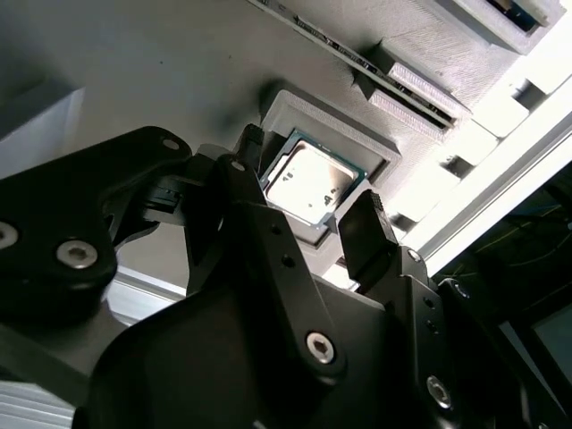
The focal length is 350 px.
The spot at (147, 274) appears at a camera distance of 20.3 centimetres.
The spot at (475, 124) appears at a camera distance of 15.9 centimetres.
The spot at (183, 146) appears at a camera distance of 10.9 centimetres.
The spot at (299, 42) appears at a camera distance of 13.0 centimetres.
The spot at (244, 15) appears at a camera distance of 12.4 centimetres.
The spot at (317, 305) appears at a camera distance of 7.4 centimetres.
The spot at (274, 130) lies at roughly 14.0 centimetres from the camera.
